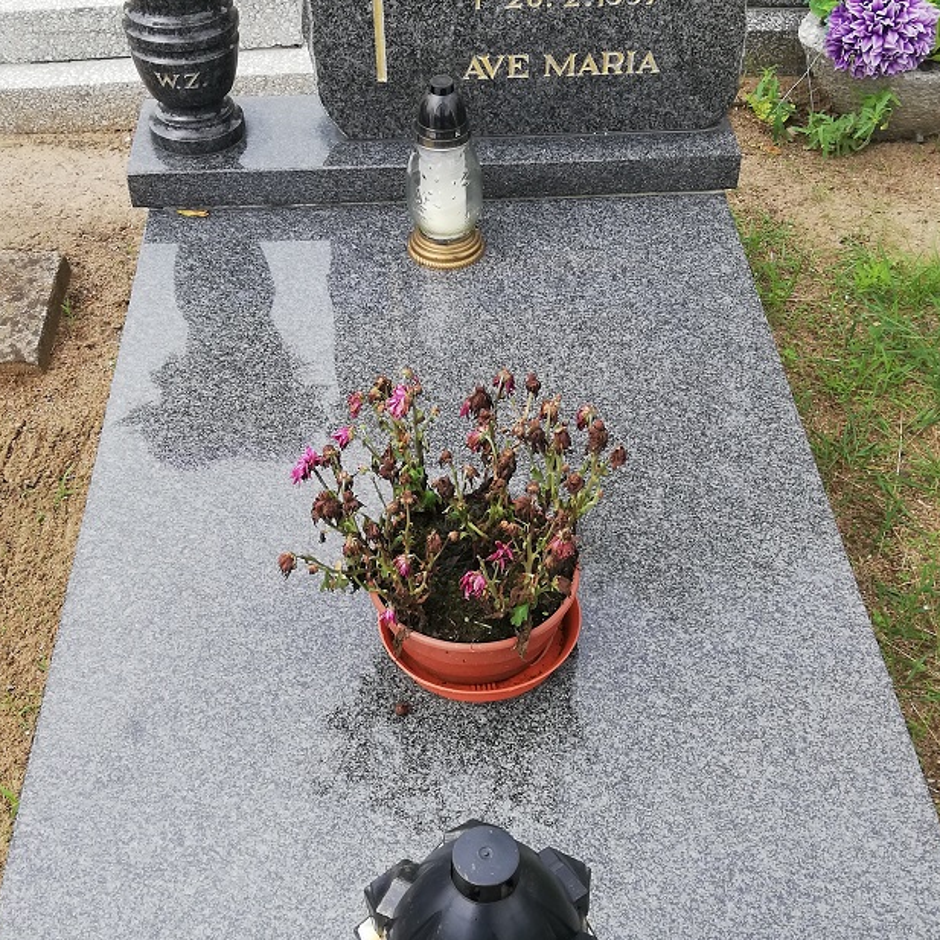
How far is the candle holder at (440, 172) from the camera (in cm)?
182.1
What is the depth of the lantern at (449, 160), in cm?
182.1
